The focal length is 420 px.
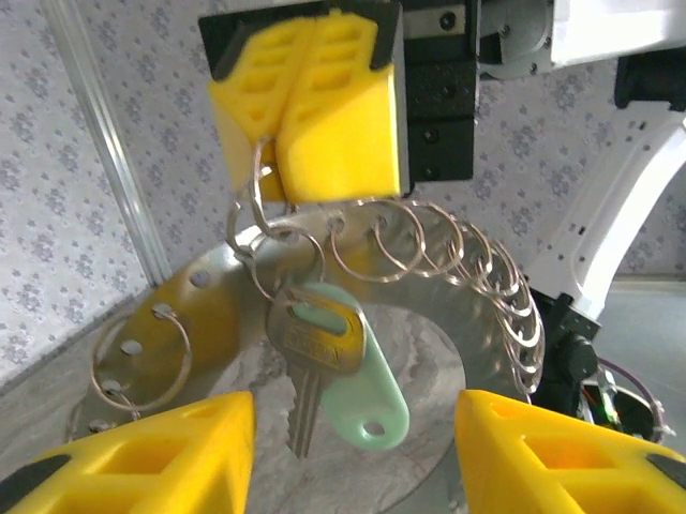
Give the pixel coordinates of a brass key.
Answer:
(309,341)

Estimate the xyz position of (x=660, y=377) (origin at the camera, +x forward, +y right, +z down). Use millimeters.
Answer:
(473, 356, 136)

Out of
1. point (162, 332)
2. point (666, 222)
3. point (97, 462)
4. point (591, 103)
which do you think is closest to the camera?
point (97, 462)

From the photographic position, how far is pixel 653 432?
1.350 feet

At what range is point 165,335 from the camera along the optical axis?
97 mm

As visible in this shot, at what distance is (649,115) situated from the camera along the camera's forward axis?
1.191ft

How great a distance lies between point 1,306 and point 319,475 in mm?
590

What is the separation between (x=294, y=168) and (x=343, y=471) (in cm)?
40.6

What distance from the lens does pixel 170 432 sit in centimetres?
7.2

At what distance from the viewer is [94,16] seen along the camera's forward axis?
74.5 centimetres

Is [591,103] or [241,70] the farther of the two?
[591,103]

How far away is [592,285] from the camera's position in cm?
36.9

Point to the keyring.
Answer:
(488, 284)

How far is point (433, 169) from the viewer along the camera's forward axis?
0.167 meters

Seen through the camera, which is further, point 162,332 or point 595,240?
point 595,240

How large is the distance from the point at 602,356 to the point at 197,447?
1.883ft

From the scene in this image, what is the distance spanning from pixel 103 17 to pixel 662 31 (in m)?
0.840

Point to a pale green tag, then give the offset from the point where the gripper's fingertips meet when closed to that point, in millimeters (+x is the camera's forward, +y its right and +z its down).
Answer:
[370,398], offset (8, 4, -1)

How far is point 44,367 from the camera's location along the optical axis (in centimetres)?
67.8

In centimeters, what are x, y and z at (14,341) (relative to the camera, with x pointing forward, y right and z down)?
(67.7, -54.4, 13.6)
